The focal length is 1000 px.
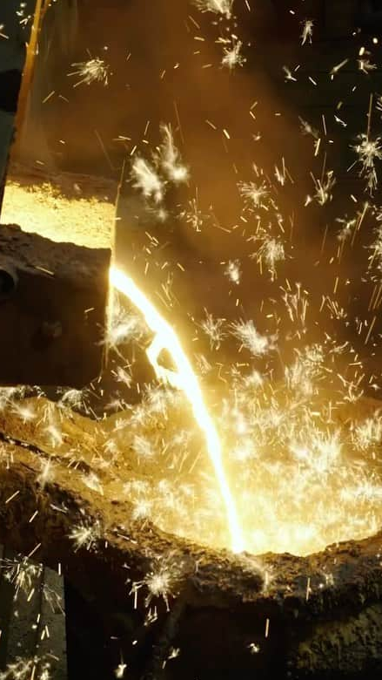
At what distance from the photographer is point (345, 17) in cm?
752

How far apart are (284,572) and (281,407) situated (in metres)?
0.82

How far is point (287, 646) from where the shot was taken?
7.62 ft

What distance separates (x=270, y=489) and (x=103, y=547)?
0.89m

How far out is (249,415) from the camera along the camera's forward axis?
3120 mm

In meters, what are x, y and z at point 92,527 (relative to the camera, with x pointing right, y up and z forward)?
(-0.24, -0.45, 2.45)

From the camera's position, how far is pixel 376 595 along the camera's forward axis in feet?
7.74

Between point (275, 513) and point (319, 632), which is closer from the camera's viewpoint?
point (319, 632)

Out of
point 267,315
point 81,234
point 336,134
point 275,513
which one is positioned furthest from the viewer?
point 336,134

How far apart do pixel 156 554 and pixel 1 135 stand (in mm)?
1082

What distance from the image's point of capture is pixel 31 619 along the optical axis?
3.49 meters

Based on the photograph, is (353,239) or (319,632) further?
(353,239)

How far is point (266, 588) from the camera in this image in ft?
7.49

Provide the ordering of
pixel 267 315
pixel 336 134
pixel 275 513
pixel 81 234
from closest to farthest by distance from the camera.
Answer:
pixel 81 234, pixel 275 513, pixel 267 315, pixel 336 134

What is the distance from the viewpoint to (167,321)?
4.61m

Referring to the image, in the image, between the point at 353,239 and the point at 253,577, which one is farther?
the point at 353,239

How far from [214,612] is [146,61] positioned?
544 cm

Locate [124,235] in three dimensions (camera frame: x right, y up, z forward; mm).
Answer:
(-349, 549, 5304)

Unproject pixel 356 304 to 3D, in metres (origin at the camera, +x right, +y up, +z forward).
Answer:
(0.80, 0.17, 4.86)

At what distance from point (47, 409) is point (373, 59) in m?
5.21

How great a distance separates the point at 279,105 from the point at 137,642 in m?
4.85

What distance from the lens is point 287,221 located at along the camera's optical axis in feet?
17.9

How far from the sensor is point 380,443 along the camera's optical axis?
9.52ft
